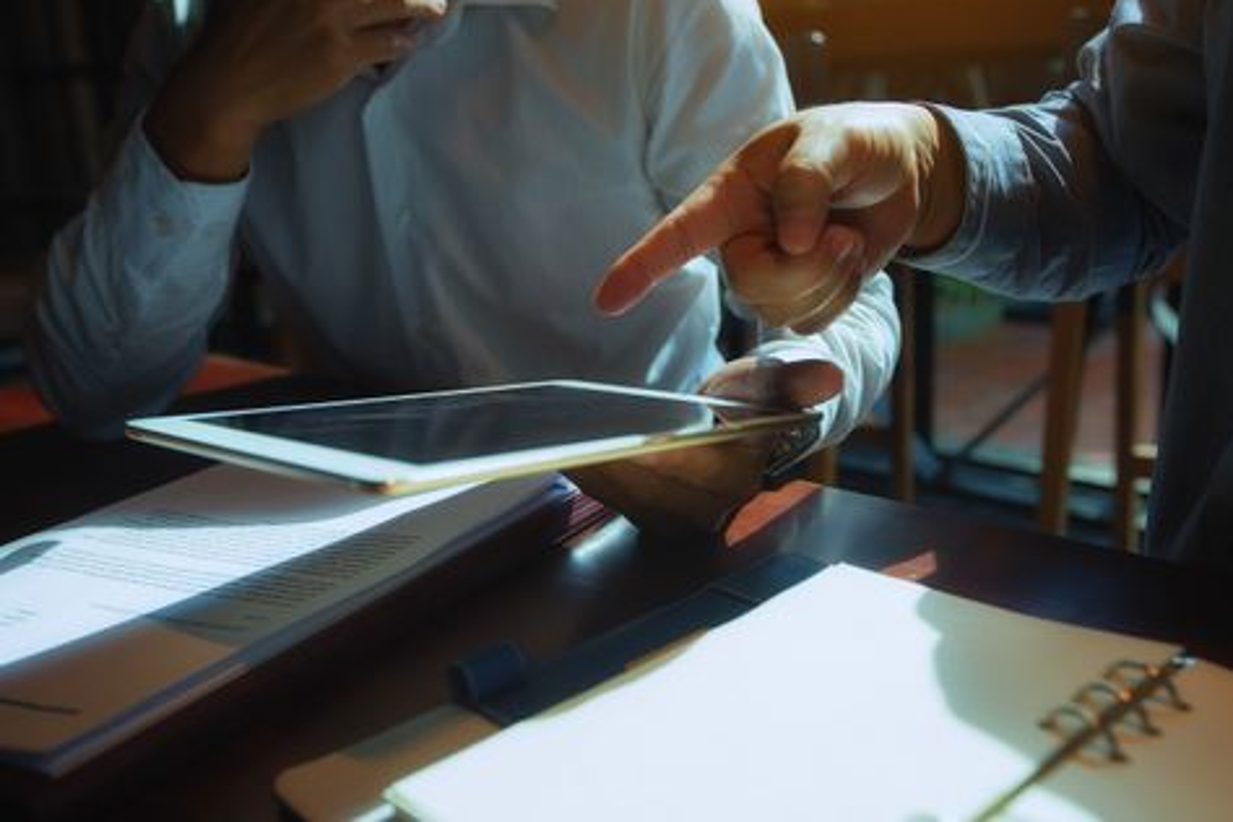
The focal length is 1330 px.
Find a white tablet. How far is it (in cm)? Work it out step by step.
Position in the image: (466, 433)
Edge pixels: (133, 438), (815, 417)
Size in the image = sqrt((815 - 133)^2 + (438 - 417)^2) = 682 px
True size: about 26.0 cm
Distance from the camera = focal length * true size / size in the image = 1330 * 26.0 / 682 = 50.7 cm
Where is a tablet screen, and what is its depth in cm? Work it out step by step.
Position in the image: (477, 422)
Edge pixels: (212, 422), (721, 417)
Size in the image = sqrt((721 - 212)^2 + (422 - 417)^2) = 509 px
True size: about 20.4 cm
Distance from the camera = focal length * true size / size in the image = 1330 * 20.4 / 509 = 53.3 cm
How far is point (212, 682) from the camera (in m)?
0.49
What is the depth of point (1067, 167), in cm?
76.4
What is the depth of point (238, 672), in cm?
50.2
